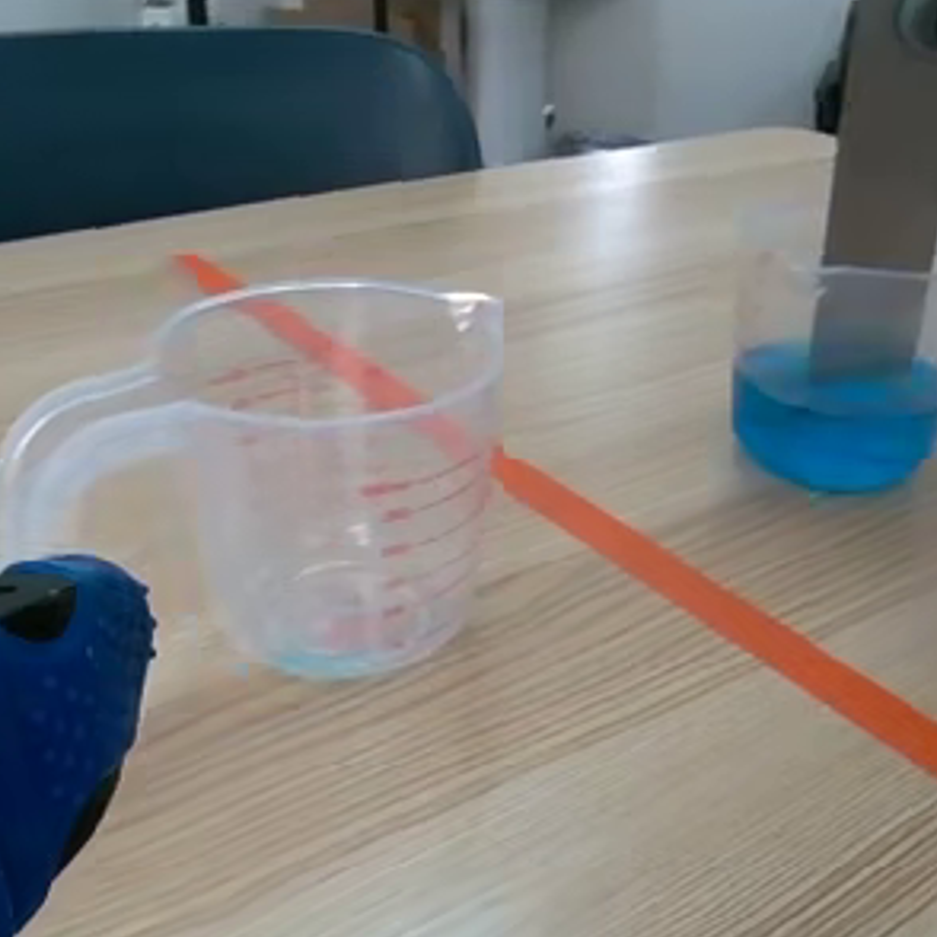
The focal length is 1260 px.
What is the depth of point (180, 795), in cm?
30.8
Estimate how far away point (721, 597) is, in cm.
39.5
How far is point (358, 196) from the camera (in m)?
0.742
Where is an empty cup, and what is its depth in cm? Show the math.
Pixel: (329, 470)
Edges: (3, 451), (489, 491)
Apparent span = √((489 - 3)² + (491 - 451)²) = 488 px
Actual span ≈ 11.9 cm
Distance = focal length · actual span / apparent span = 1260 · 11.9 / 488 = 30.7 cm
